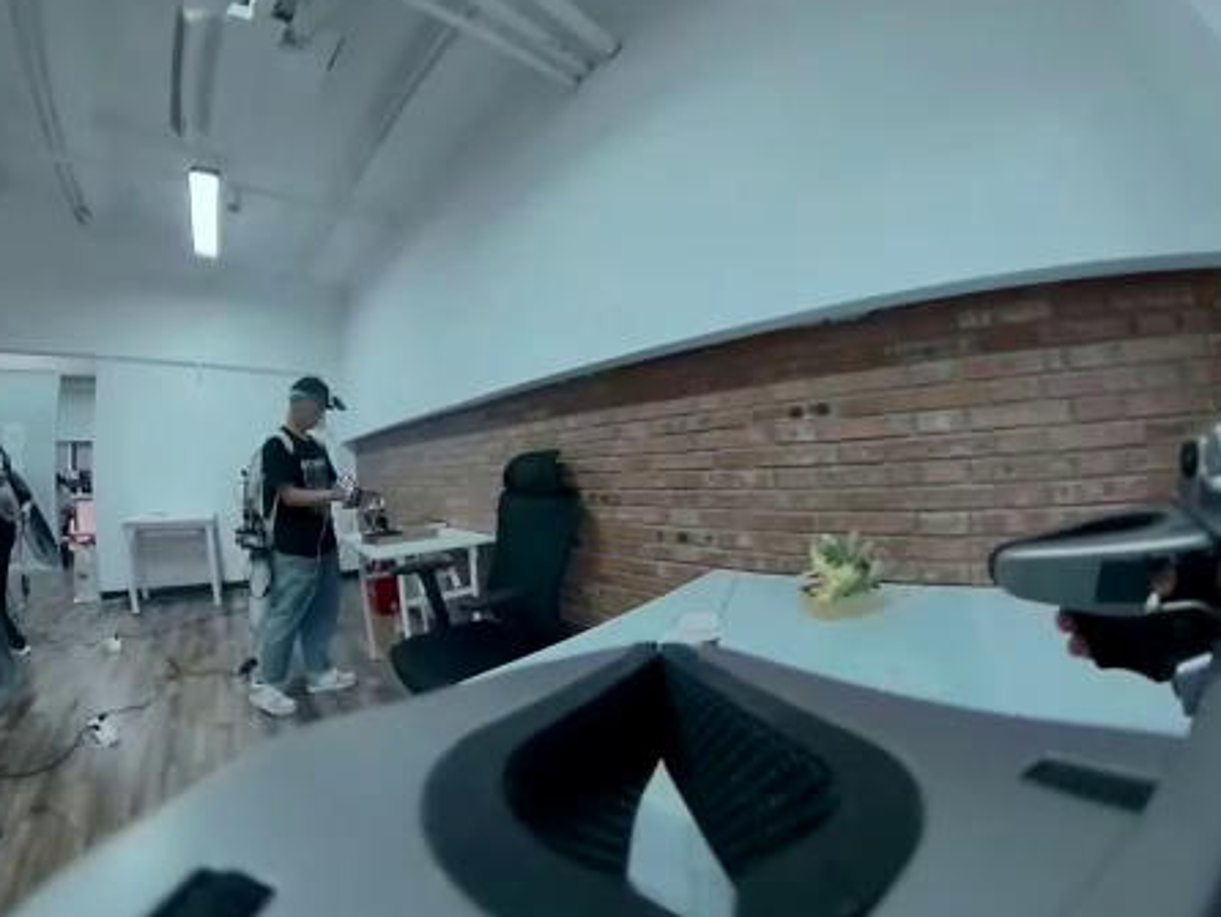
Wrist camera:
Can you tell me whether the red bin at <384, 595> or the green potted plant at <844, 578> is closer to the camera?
green potted plant

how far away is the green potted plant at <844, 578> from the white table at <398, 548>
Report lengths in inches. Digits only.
69.3

